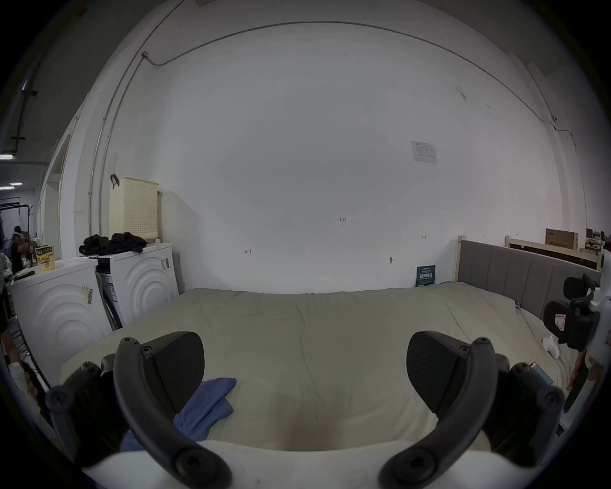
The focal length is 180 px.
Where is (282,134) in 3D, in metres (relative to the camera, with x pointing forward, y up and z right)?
(1.094, 0.763, -0.161)

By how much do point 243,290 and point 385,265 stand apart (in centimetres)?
101.0

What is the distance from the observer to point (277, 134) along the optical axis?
1.095 meters

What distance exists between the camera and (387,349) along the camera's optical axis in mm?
525

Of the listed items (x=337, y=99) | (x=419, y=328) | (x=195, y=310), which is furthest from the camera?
(x=337, y=99)

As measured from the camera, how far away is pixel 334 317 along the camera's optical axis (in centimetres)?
79.0

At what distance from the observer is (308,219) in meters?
1.154

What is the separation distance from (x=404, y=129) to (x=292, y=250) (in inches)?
48.26

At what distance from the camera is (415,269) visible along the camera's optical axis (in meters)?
1.154

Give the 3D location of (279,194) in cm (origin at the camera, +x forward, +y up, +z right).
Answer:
(114.6, 33.5, -17.4)

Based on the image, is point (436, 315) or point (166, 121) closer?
point (436, 315)

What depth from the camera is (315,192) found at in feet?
3.718

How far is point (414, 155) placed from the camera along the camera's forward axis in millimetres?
1058

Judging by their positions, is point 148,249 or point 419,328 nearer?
point 419,328

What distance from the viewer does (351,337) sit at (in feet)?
2.043

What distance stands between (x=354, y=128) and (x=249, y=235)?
1.048 m

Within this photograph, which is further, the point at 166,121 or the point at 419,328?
the point at 166,121

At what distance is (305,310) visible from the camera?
2.861 feet

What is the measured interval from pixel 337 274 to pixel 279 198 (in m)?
0.624

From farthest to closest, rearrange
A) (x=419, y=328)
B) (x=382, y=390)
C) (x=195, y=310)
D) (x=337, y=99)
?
(x=337, y=99)
(x=195, y=310)
(x=419, y=328)
(x=382, y=390)

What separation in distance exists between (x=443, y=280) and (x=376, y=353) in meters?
1.060

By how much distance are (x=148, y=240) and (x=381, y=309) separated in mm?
1647

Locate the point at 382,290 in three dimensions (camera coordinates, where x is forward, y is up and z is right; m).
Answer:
(1.082, -0.291, 0.499)
